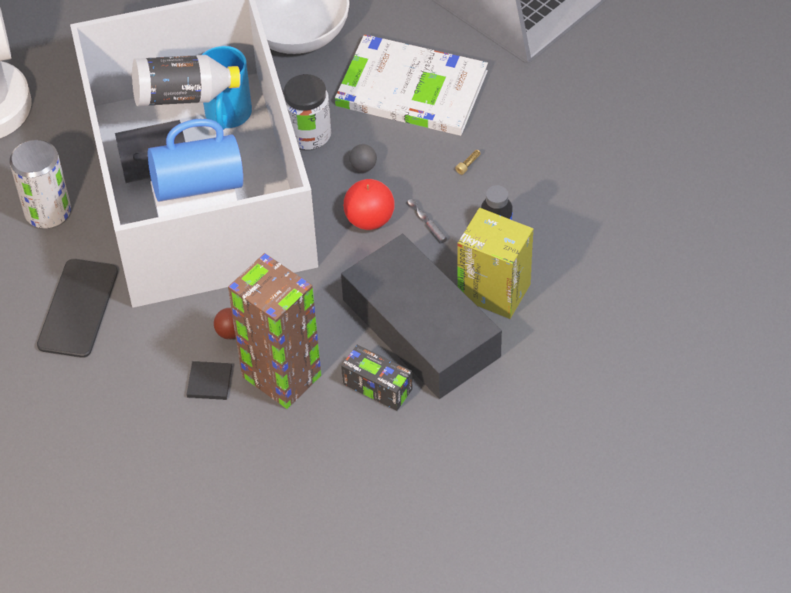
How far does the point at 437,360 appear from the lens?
8.420ft

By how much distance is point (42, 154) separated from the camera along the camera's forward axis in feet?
8.89

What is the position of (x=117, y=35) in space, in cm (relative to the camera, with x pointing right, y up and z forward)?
(-39.5, 37.0, 281.4)

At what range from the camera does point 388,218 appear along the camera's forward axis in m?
2.75

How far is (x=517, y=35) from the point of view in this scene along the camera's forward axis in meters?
2.90

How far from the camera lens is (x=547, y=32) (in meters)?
2.97

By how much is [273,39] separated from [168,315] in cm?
51.6

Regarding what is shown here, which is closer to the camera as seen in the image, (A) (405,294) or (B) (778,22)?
(A) (405,294)

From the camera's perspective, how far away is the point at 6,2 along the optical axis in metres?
3.05

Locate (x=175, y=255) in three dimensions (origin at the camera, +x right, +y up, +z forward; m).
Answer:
(-0.292, 0.054, 2.639)

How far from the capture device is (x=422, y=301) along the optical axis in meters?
2.62

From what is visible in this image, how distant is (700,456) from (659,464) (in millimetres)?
54

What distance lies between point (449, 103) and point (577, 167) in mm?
212

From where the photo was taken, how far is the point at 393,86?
2905 mm

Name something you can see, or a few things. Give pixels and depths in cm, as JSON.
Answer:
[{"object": "ball", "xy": [362, 157], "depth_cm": 280.4}, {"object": "mug", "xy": [195, 164], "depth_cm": 264.3}]

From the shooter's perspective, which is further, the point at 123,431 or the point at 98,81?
the point at 98,81

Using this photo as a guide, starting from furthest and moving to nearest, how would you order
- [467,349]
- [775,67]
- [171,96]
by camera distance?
[775,67]
[171,96]
[467,349]

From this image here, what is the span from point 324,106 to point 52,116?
416 millimetres
